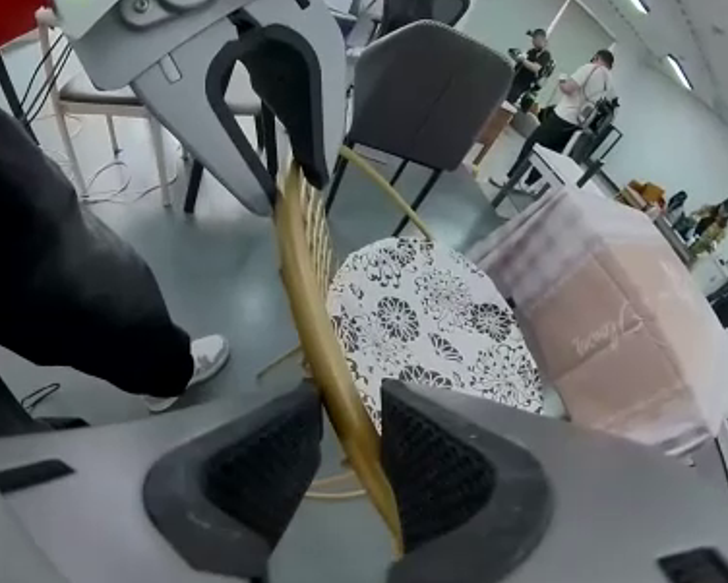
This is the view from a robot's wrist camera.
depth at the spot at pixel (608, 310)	0.513 m
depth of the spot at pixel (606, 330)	0.517 m
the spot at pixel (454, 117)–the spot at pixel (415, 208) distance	0.450 m
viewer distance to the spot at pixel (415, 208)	1.119 m
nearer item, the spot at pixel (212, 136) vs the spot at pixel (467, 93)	the spot at pixel (212, 136)
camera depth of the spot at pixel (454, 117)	0.695 m
